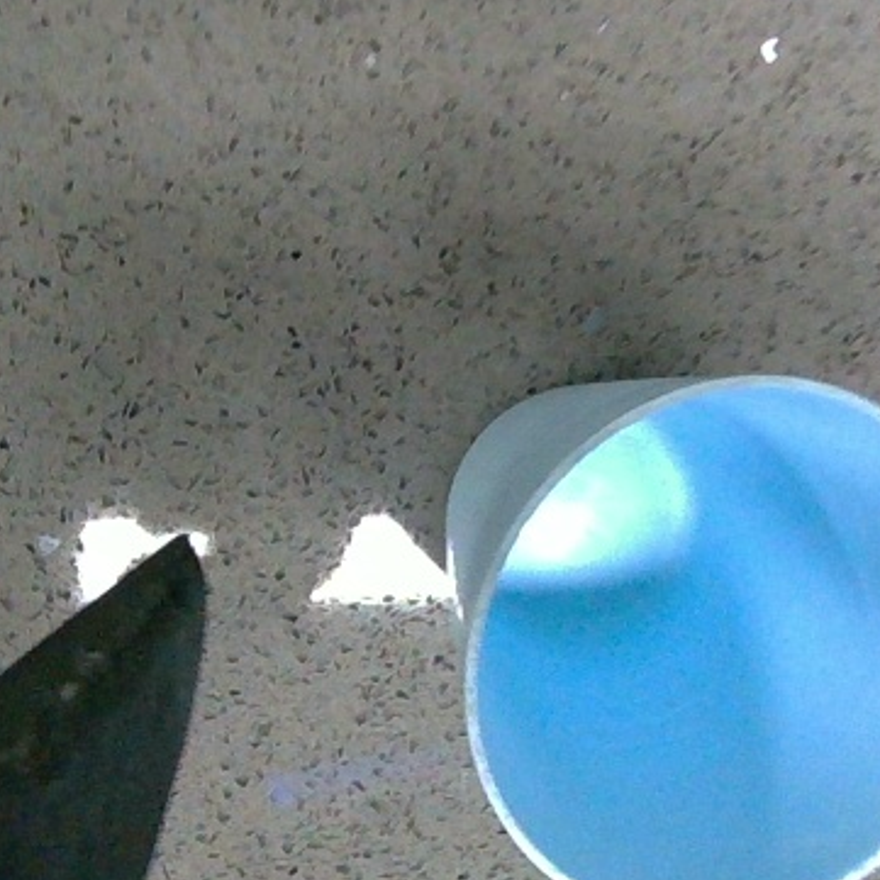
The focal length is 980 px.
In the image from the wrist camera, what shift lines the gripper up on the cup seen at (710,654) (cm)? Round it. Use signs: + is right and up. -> (3, -7)
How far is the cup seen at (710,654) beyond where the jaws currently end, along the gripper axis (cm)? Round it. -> 6
